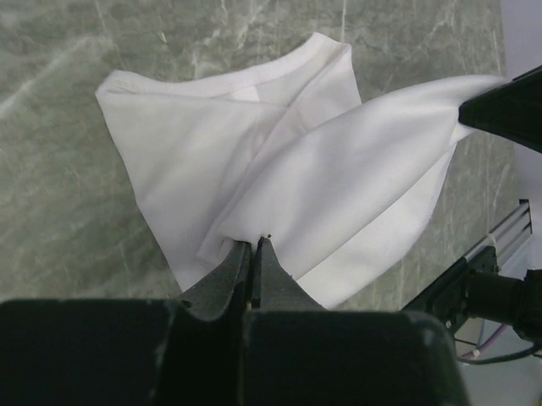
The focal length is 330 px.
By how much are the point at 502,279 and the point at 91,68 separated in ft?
1.680

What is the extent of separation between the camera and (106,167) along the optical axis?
0.200 metres

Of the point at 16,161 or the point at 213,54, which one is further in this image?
the point at 213,54

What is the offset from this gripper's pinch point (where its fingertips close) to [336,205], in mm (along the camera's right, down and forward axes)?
(40, -18, 21)

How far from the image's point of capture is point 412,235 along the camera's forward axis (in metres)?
0.242

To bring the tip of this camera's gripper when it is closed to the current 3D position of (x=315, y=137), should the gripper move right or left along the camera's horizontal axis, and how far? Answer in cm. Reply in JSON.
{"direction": "right", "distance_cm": 3.2}

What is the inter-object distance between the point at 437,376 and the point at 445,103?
222 mm

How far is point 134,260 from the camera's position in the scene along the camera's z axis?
0.211 m

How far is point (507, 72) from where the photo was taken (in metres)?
0.570

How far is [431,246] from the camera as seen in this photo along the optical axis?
425 millimetres

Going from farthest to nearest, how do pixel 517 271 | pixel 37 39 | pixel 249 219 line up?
1. pixel 517 271
2. pixel 37 39
3. pixel 249 219

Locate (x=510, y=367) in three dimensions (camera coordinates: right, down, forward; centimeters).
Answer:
(44.3, 29.9, 60.4)

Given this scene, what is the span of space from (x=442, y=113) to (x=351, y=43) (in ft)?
0.520

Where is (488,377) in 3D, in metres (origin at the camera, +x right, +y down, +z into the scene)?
(0.363, 0.287, 0.545)

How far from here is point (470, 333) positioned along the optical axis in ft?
1.599

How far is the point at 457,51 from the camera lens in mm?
458

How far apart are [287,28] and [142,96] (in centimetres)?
14.3

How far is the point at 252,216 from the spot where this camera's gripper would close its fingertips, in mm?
15

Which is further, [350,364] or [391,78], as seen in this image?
[391,78]

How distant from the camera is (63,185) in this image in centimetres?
18.7

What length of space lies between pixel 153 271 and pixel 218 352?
7.17 inches

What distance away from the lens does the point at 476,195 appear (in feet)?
1.646

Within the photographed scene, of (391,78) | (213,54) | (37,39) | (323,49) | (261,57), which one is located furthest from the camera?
(391,78)

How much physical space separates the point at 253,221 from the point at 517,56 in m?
0.647

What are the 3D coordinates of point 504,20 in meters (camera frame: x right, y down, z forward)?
(0.400, -0.315, 0.559)

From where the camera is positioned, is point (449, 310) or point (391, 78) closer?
point (391, 78)

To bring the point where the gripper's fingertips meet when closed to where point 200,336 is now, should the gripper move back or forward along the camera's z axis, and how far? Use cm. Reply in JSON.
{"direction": "back", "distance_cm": 10.5}
